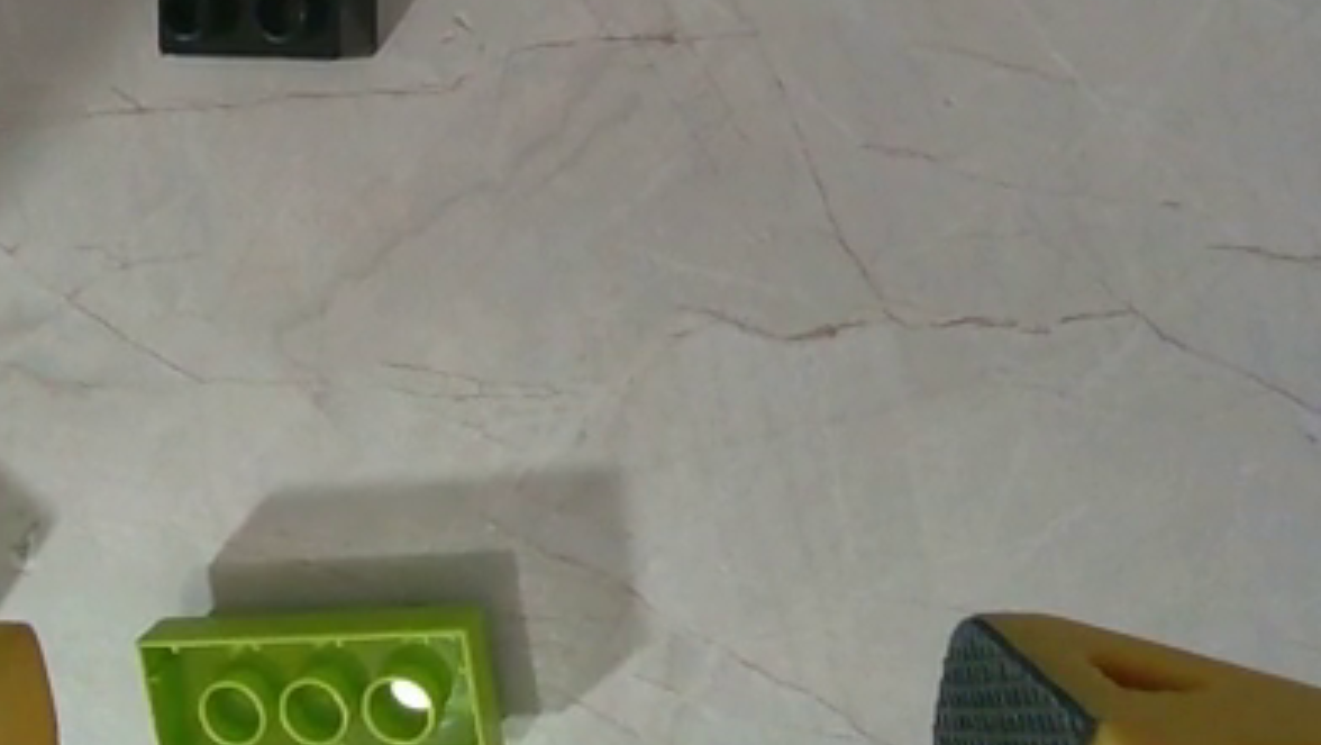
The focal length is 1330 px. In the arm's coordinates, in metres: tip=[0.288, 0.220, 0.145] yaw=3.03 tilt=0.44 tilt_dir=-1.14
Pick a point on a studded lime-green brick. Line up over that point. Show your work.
Studded lime-green brick: at (321, 702)
Spot straight below the gripper: (679, 334)
Gap right in the image ≈ -0.064 m
Gap up in the image ≈ -0.069 m
Image right, in the arm's axes = (cos(yaw), sin(yaw)) = (cos(3.03), sin(3.03)) = (-0.994, 0.111)
Image up, in the arm's axes = (-sin(yaw), cos(yaw)) = (-0.111, -0.994)
Move = gap right * image right + gap up * image up = -0.064 * (-0.994, 0.111) + (-0.069) * (-0.111, -0.994) = (0.071, 0.061) m
Goal = tip + move = (0.288, 0.220) + (0.071, 0.061) = (0.359, 0.281) m
Length of the move = sqrt(0.071^2 + 0.061^2) = 0.094 m
Already lined up (within 0.02 m)? 0.094 >= 0.02, so no
